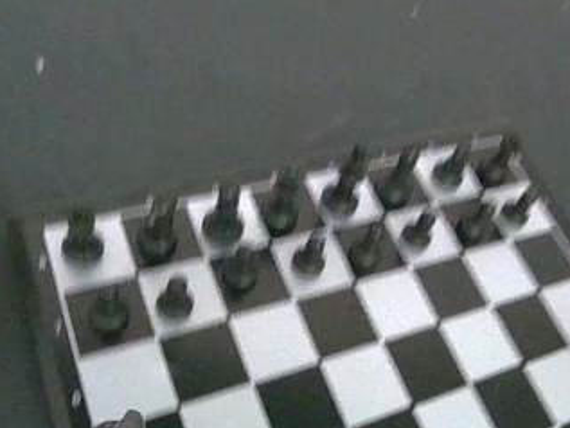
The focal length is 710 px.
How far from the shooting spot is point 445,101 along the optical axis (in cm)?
44.0

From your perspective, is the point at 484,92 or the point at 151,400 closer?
the point at 151,400

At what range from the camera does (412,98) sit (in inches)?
17.14

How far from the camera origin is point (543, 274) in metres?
0.36

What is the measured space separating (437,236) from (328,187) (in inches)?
2.45

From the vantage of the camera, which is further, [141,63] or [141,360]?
[141,63]

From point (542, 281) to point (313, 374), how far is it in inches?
5.35

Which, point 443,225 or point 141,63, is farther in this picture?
point 141,63

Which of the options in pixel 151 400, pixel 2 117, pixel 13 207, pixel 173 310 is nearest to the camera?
pixel 151 400

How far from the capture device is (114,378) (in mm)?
291

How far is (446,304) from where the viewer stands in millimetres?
337

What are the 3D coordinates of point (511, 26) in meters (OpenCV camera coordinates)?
(0.165, -0.137, 0.499)

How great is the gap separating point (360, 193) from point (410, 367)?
0.10 m

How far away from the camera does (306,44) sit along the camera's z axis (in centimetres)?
44.5

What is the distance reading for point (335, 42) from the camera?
45.1 centimetres

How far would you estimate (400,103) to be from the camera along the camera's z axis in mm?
431

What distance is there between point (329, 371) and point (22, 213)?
0.508ft

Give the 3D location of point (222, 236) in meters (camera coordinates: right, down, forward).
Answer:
(-0.028, 0.010, 0.333)

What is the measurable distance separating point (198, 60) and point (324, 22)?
93 millimetres

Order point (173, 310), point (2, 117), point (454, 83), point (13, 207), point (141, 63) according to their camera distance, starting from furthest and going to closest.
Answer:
point (454, 83) > point (141, 63) > point (2, 117) > point (13, 207) > point (173, 310)

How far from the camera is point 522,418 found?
1.017ft

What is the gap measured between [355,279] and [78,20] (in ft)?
0.74

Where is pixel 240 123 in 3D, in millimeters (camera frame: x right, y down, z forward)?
(-24, -50, 398)
